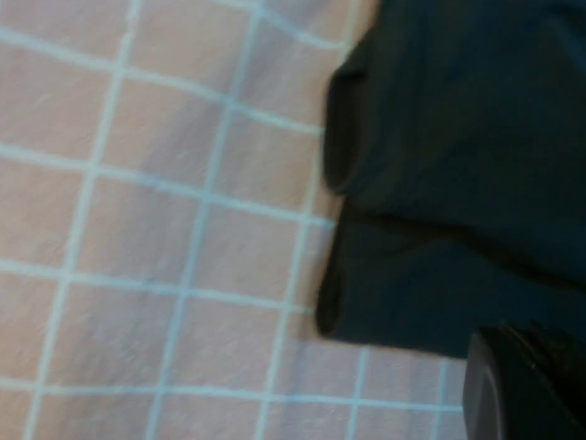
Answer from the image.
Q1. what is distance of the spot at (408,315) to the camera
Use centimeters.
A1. 26.4

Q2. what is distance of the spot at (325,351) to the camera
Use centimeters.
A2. 26.8

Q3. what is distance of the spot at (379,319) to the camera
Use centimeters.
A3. 25.9

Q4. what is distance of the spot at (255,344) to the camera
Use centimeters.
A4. 25.3

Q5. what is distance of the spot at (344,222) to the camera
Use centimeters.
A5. 26.4

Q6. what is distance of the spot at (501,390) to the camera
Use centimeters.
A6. 9.3

